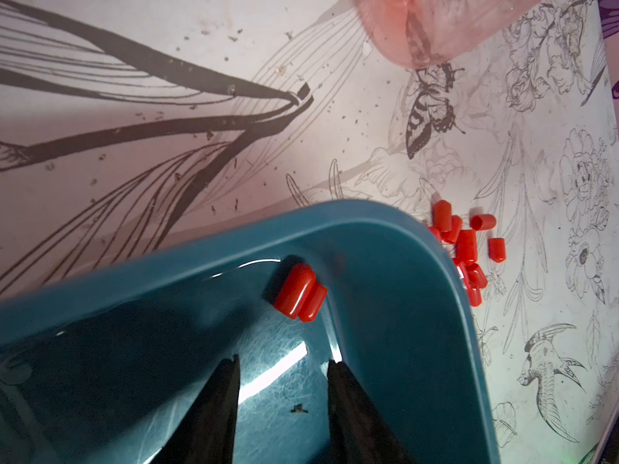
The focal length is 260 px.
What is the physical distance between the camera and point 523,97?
25.4cm

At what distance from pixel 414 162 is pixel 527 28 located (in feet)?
0.668

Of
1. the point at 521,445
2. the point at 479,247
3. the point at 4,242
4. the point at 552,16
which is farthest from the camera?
the point at 552,16

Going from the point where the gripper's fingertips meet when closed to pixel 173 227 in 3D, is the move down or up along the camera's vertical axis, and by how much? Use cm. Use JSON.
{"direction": "up", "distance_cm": 5.1}

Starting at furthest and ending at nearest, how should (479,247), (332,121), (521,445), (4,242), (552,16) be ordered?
(552,16)
(521,445)
(479,247)
(332,121)
(4,242)

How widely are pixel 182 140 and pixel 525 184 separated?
0.951 ft

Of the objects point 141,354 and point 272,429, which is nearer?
point 141,354

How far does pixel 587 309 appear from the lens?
325 mm

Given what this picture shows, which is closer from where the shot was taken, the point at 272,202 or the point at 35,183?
the point at 35,183

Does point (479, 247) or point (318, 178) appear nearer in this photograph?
point (318, 178)

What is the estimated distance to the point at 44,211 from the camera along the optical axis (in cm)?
8.1

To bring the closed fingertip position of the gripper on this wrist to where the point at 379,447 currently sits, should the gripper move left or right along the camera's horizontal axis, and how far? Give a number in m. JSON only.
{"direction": "right", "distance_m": 0.026}

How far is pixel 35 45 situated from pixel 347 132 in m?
0.135

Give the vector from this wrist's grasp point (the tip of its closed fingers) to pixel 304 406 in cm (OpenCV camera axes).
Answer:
(0.6, 3.3, 3.6)

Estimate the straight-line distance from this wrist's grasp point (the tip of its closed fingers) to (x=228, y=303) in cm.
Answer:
3.6

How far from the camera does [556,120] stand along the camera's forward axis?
11.36 inches

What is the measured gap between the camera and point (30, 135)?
0.260 ft

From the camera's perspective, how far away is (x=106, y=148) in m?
0.091

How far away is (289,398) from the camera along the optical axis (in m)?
0.127

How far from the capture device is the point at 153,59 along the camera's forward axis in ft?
0.324

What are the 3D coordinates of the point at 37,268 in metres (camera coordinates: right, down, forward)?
(-0.093, 0.012, 0.080)

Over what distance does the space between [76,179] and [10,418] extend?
76mm

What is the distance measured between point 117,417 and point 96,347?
0.026m

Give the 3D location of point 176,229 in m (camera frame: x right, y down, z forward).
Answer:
(-0.055, -0.001, 0.103)

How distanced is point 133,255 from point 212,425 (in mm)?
66

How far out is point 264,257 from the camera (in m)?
0.120

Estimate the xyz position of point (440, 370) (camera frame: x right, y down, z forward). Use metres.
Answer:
(0.049, 0.049, 0.105)
